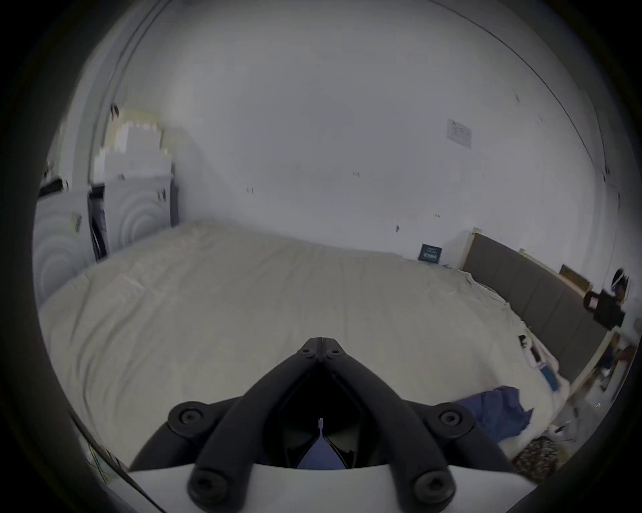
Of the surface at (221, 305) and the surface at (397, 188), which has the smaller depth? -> the surface at (221, 305)
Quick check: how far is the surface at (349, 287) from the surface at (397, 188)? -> 76 centimetres
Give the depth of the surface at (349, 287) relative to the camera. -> 69 centimetres
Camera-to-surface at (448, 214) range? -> 110 centimetres
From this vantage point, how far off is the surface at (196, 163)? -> 104 centimetres
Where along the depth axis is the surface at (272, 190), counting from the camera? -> 111 centimetres
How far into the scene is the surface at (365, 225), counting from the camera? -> 116 centimetres
